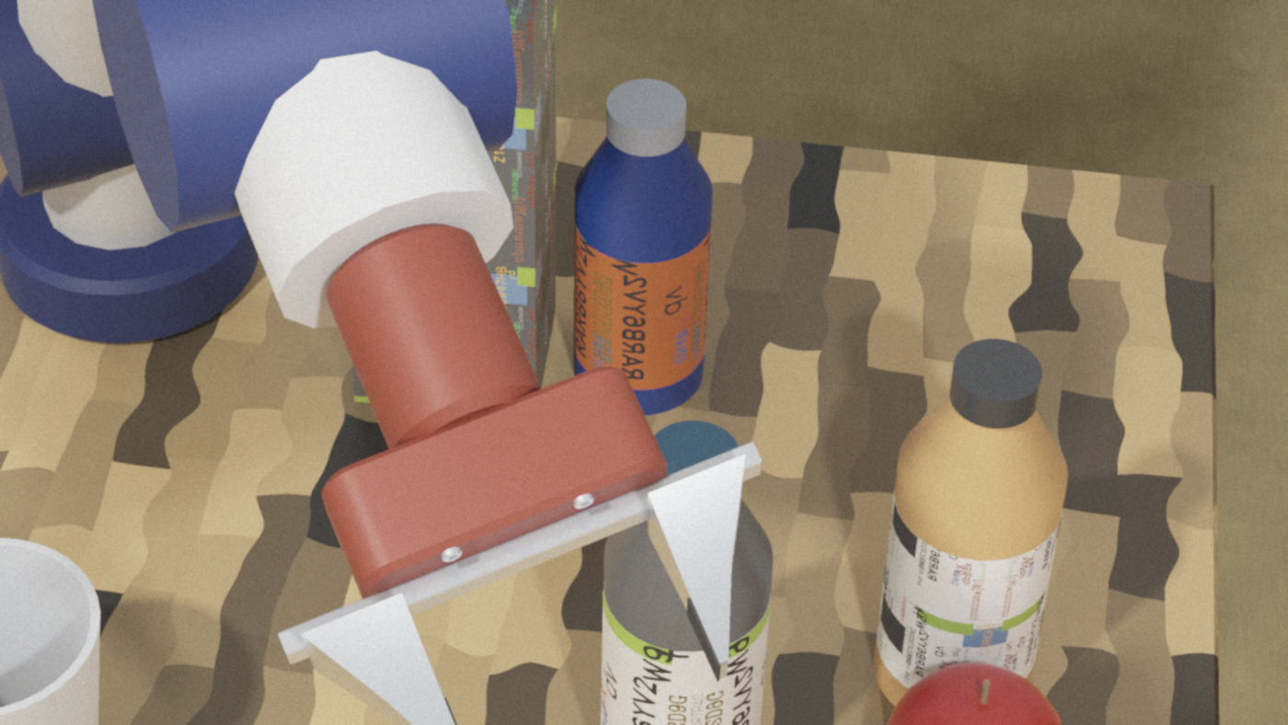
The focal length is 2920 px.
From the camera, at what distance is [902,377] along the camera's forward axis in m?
1.20

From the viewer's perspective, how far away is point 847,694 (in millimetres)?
1077

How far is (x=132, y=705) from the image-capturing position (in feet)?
3.50

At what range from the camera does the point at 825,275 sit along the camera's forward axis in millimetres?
1238

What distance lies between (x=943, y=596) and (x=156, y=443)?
0.33 metres

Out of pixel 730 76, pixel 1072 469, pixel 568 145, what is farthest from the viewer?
pixel 730 76

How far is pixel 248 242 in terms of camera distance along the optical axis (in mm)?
1211

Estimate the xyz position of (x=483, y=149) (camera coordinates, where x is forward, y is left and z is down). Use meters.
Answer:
(0.736, 0.041, -0.054)

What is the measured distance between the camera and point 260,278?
122.9 centimetres

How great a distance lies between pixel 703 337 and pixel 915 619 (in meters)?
0.18

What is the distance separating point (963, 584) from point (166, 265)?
368 mm

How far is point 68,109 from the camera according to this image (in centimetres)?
112.0

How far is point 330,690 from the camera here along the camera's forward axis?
1.07 meters

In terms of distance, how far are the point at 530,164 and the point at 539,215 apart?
0.131 ft

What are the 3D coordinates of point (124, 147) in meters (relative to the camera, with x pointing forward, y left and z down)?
(1.141, 0.203, -0.084)

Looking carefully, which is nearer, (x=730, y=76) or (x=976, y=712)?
(x=976, y=712)

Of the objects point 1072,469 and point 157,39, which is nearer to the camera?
point 157,39

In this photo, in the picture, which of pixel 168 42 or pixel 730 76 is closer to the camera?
pixel 168 42

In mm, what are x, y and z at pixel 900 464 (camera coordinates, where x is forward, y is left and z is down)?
(1009, -89, 35)

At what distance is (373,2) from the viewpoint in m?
0.72

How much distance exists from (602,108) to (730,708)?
1299 millimetres

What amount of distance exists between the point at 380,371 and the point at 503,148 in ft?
1.23

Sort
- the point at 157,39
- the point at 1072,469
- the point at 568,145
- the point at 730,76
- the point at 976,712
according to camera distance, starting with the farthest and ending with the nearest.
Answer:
the point at 730,76, the point at 568,145, the point at 1072,469, the point at 976,712, the point at 157,39
